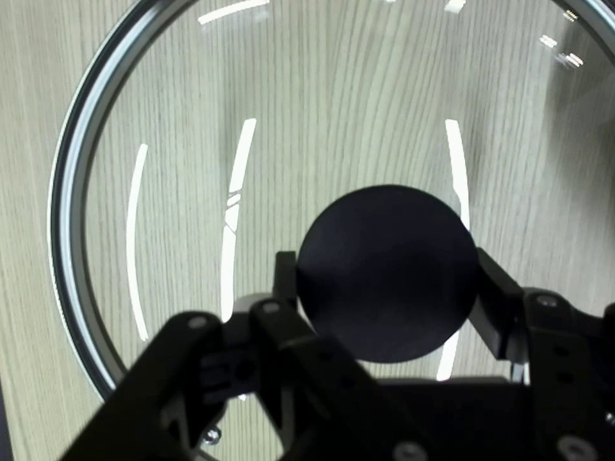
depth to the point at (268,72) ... 310 mm
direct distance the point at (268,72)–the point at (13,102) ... 180 mm
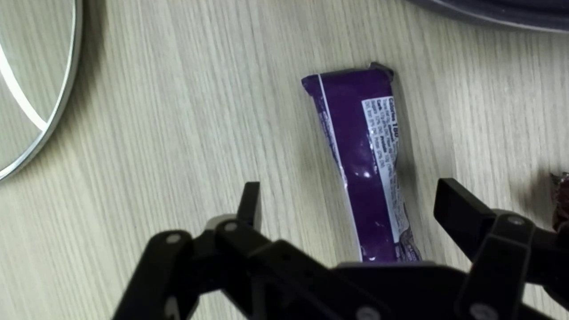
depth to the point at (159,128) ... 210 mm
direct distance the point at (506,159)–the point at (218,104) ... 163 mm
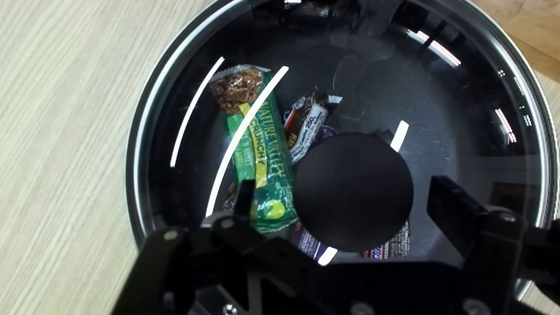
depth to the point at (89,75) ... 272 mm
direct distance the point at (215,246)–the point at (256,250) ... 24 mm
